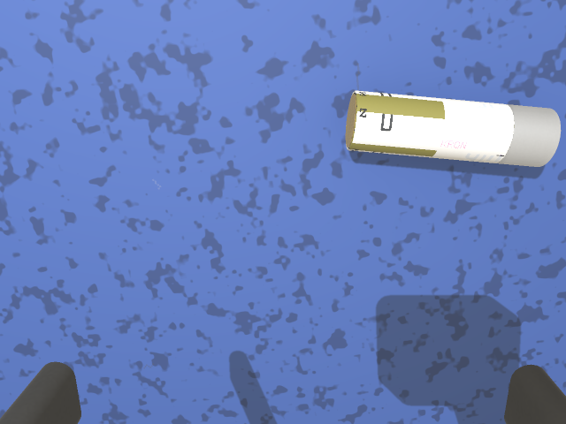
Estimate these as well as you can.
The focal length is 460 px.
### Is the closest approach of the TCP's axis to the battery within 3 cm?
No.

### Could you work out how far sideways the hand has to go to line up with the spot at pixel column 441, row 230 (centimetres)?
6.1 right

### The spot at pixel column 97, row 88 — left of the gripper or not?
Yes.

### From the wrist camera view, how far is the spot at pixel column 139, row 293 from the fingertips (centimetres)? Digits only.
12.0

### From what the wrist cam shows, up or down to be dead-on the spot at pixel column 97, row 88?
up

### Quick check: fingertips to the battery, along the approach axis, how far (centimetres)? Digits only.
7.8

